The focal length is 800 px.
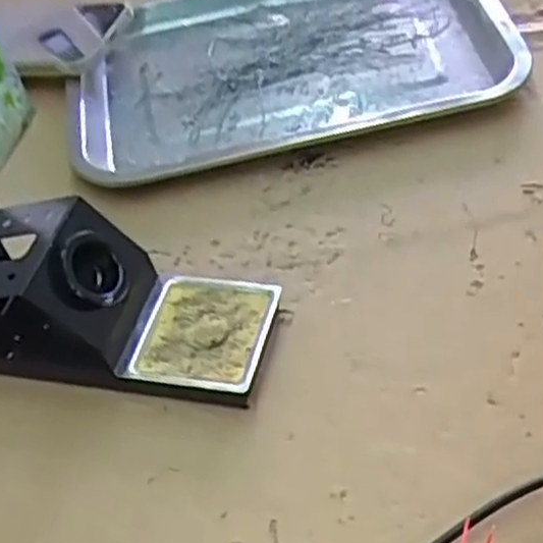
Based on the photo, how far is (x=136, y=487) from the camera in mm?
396

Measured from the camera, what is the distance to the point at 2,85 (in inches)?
22.53

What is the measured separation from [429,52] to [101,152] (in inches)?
9.46

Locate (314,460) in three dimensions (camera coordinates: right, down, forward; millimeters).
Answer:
(21, 92, 384)

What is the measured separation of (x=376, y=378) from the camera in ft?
1.35

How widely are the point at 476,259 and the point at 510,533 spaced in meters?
0.17

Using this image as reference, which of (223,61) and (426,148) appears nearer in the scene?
(426,148)

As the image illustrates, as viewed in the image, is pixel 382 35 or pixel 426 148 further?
pixel 382 35

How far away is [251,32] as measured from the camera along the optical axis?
24.50 inches

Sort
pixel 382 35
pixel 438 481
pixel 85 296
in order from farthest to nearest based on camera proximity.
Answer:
pixel 382 35, pixel 85 296, pixel 438 481

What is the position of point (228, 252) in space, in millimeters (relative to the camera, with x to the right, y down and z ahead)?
(-25, -11, 489)

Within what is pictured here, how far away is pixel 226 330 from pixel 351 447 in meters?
0.09

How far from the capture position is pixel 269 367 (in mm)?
426

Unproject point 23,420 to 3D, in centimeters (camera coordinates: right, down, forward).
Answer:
(-13.0, 7.9, 43.3)

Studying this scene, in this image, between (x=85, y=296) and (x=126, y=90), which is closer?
(x=85, y=296)

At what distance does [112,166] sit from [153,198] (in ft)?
0.18

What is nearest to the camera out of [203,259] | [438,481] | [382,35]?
[438,481]

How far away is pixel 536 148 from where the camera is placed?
501 millimetres

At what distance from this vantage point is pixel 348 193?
50.2 cm

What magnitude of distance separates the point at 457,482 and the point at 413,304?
11.2 centimetres

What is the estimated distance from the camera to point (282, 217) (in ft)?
1.64

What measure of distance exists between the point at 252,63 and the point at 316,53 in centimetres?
4.7

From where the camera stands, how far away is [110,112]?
598mm
